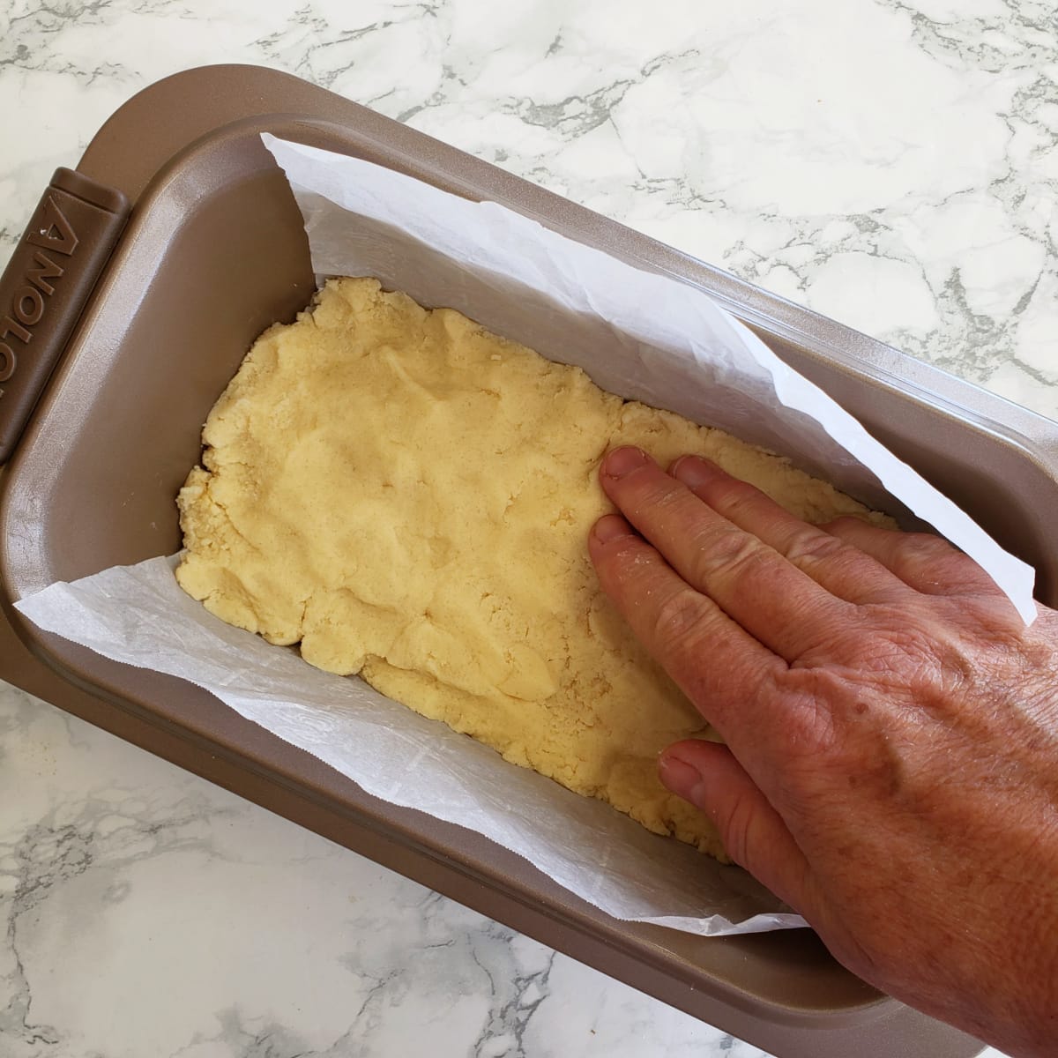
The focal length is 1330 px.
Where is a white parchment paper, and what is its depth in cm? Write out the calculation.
Pixel: (630, 365)
Endpoints: (423, 809), (593, 254)
Apparent size = √((593 - 423)² + (809 - 254)²) = 580 px
True size ≈ 15.5 cm
Depth = focal length · true size / apparent size = 1330 · 15.5 / 580 = 35.5 cm
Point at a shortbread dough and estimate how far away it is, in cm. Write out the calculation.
Pixel: (451, 533)
Endpoints: (234, 380), (705, 734)
Apparent size = √((705 - 234)² + (734 - 380)²) = 589 px
True size ≈ 17.0 cm
Depth = focal length · true size / apparent size = 1330 · 17.0 / 589 = 38.4 cm
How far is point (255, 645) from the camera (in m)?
0.376
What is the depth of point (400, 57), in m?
0.407
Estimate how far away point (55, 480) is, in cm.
34.3
